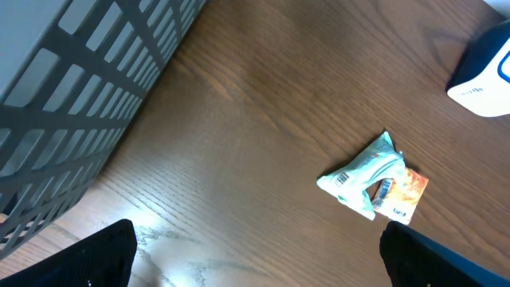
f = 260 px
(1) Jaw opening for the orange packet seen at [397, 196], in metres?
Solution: ~0.057 m
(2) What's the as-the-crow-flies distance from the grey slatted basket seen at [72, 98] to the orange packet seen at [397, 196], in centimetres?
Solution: ~37.9 cm
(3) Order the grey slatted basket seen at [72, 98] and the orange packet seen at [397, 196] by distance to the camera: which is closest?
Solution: the grey slatted basket
